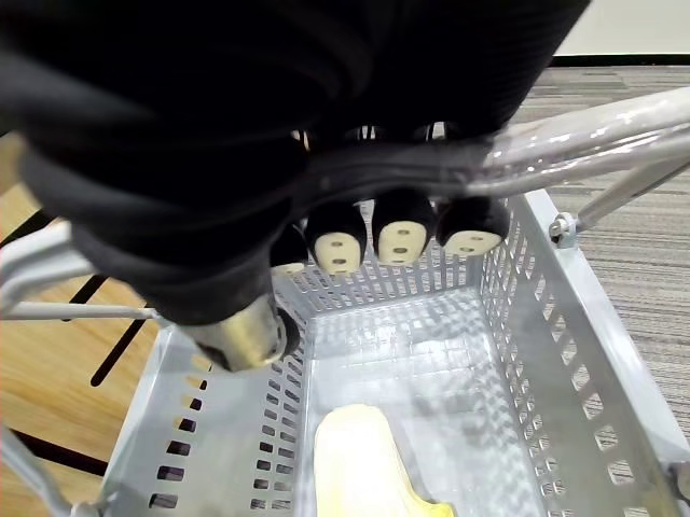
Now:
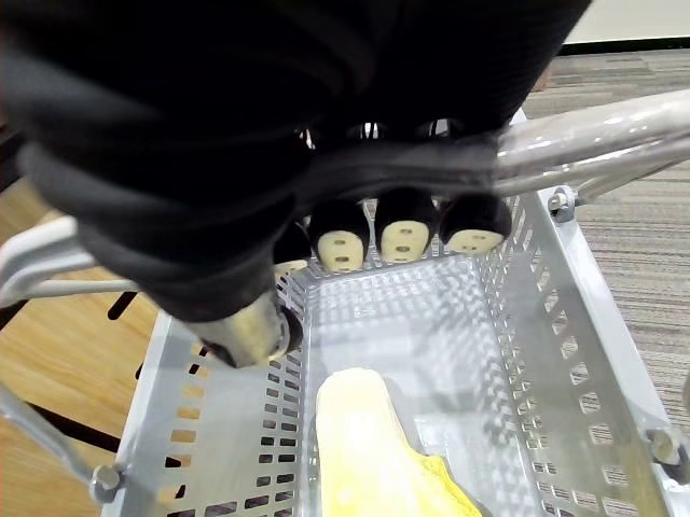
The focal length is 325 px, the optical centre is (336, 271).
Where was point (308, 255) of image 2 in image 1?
on the gripper
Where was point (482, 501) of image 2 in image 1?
out of view
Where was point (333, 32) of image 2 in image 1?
on the gripper
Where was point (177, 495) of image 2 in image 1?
out of view
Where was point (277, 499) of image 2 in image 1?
out of view
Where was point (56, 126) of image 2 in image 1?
on the gripper
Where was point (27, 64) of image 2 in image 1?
on the gripper
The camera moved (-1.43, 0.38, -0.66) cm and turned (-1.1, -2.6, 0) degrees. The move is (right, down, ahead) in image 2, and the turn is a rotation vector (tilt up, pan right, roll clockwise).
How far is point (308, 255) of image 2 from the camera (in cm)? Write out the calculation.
Same point in image 1: it moves with the camera, so can't triangulate
Depth by eye: about 9.8 cm
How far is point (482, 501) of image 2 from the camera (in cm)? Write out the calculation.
Same point in image 1: out of view, so can't triangulate
Depth by eye: about 26.7 cm
